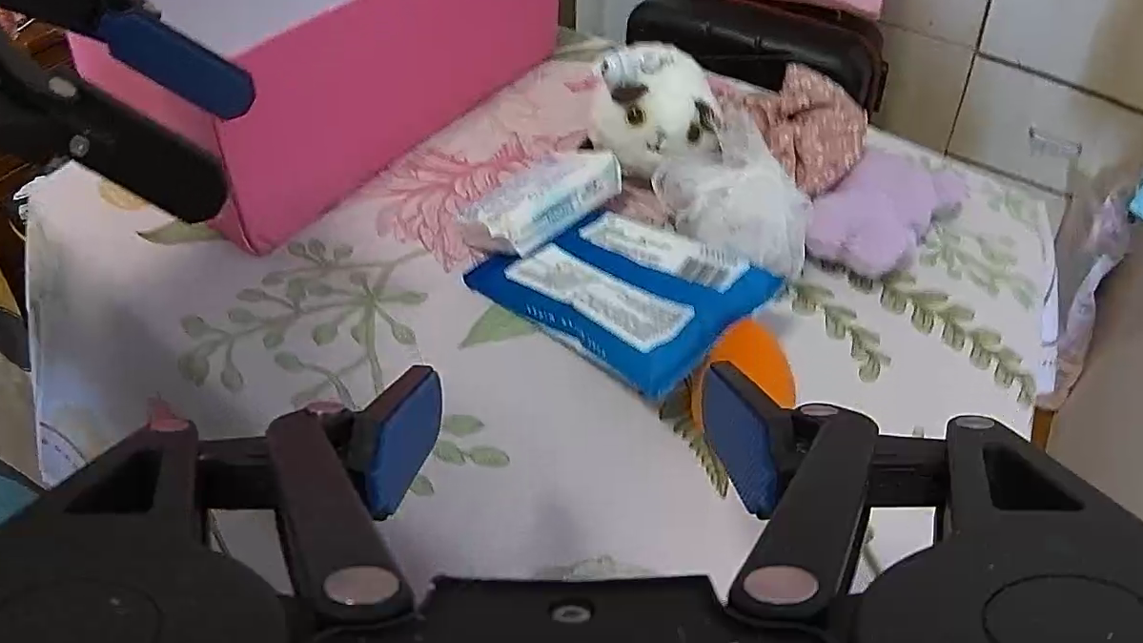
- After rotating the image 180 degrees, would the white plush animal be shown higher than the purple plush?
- No.
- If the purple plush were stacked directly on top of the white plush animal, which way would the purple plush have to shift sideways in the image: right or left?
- Left.
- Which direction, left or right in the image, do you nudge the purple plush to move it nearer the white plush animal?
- Left.
